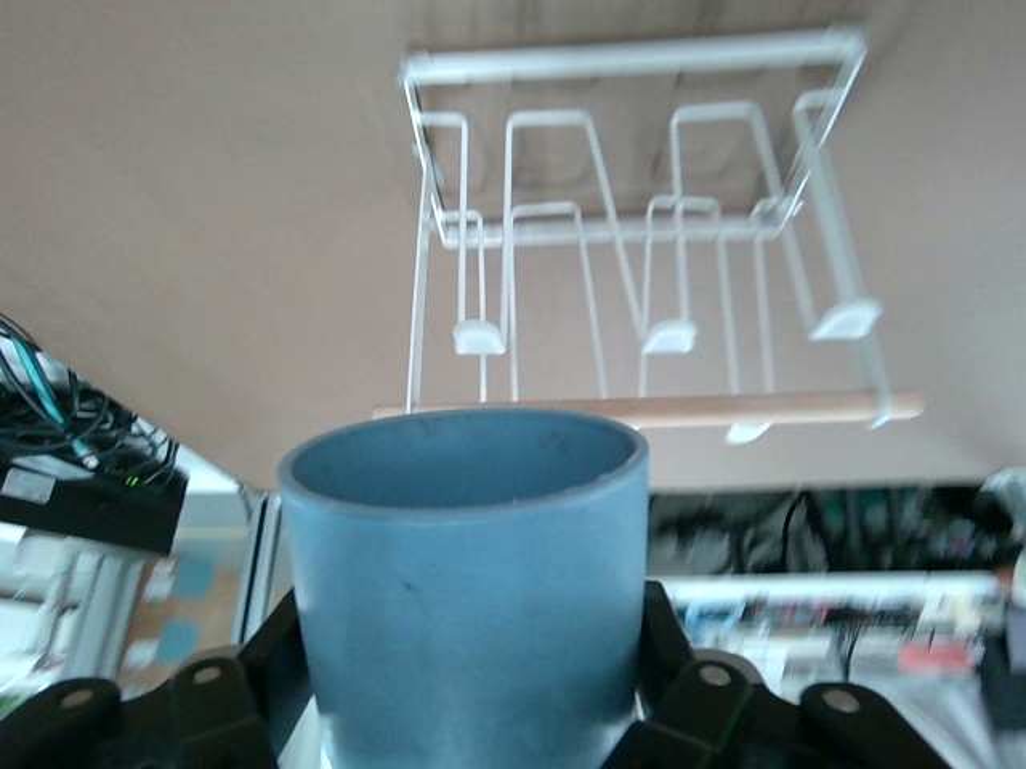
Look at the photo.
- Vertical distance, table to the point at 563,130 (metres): 0.000
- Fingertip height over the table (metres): 0.275
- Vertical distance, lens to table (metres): 0.294
